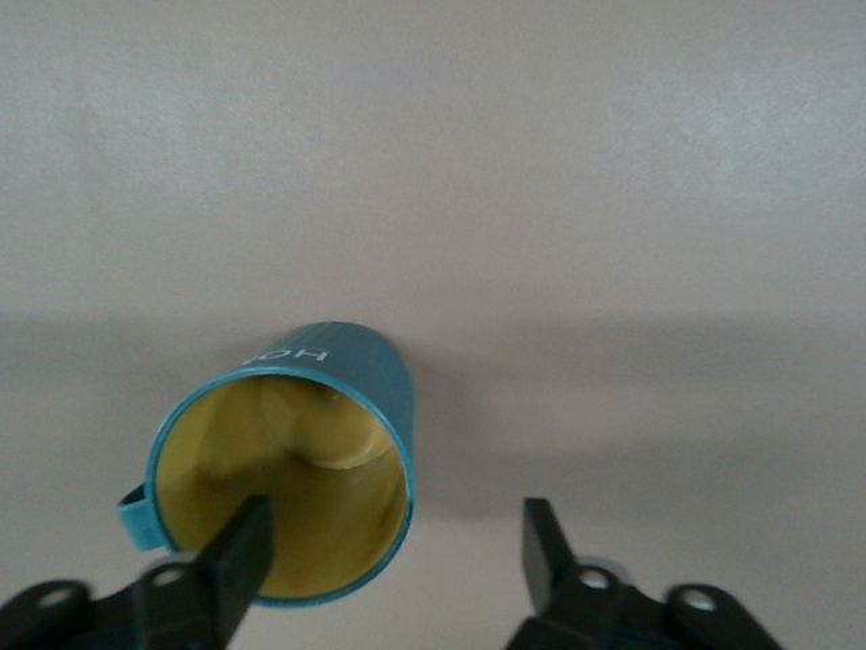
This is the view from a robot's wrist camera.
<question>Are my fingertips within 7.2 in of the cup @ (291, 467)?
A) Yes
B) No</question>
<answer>A)</answer>
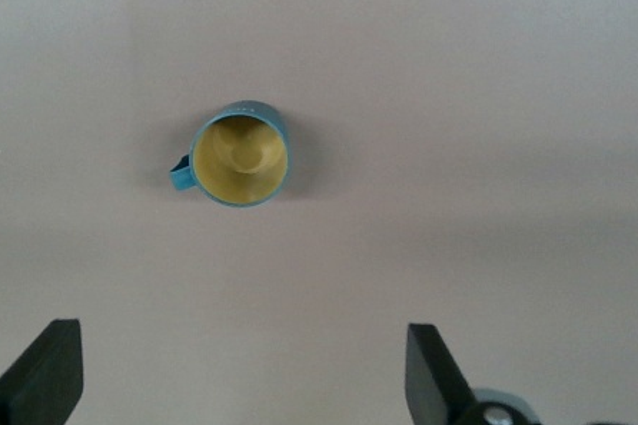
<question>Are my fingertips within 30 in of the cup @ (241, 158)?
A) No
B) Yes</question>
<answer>B)</answer>
